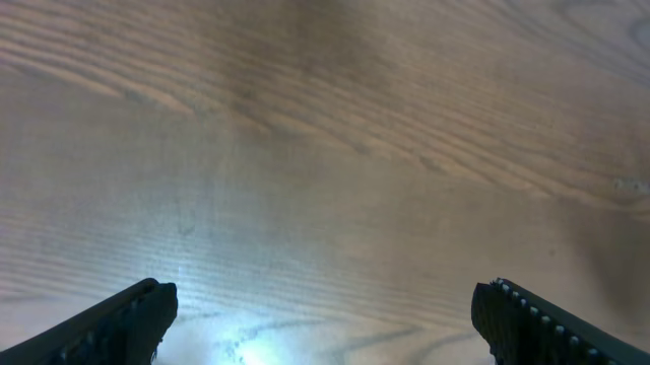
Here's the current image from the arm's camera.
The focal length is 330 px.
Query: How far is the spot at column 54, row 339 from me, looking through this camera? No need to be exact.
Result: About 61 mm.
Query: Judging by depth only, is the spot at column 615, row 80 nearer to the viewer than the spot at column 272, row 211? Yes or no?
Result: No.
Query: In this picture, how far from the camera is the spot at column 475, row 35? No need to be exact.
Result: About 391 mm.
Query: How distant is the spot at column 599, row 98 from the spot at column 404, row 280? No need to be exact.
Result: About 372 mm.
